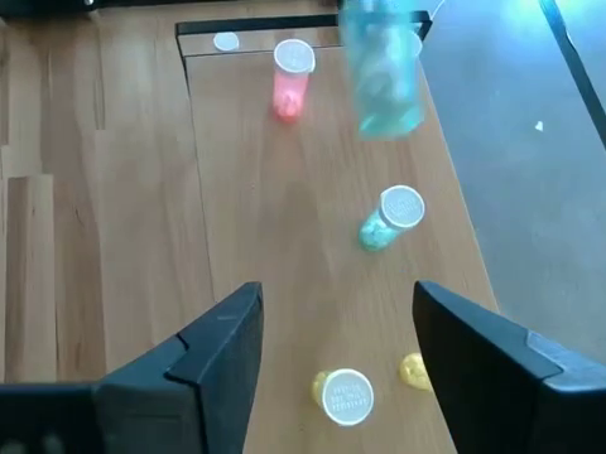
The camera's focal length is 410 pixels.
If the image is read out row by row starting from the top, is the yellow bottle at pixel x=345, y=394 reached before the red bottle at pixel x=288, y=77?
no
If you stuck a marker halfway between the red bottle at pixel x=288, y=77 and the green bottle at pixel x=385, y=217, which side of the marker would the red bottle at pixel x=288, y=77 be on, left or right?
left
Which side of the frame, right or left, would you cut away to lose the green bottle at pixel x=385, y=217 while keeping the red bottle at pixel x=288, y=77?
right
